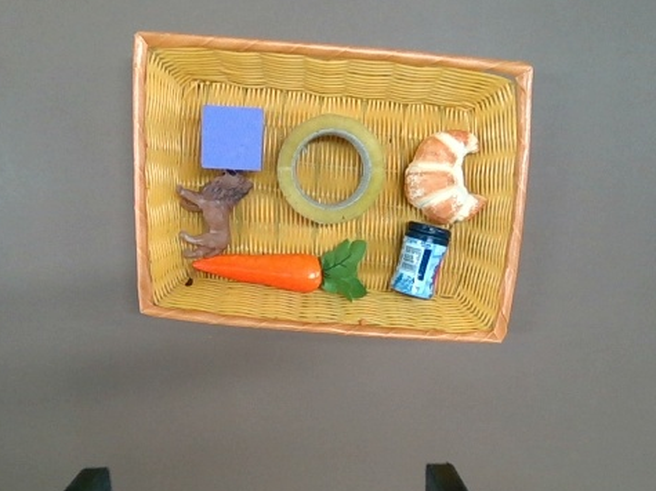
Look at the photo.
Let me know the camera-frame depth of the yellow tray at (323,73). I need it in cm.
55.6 cm.

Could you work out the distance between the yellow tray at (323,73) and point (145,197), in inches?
8.7 in.

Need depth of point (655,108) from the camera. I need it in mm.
611 mm.

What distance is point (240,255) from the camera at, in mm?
591 mm.

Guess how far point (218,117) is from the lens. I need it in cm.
52.7 cm.

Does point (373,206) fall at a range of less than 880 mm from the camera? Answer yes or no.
Yes.

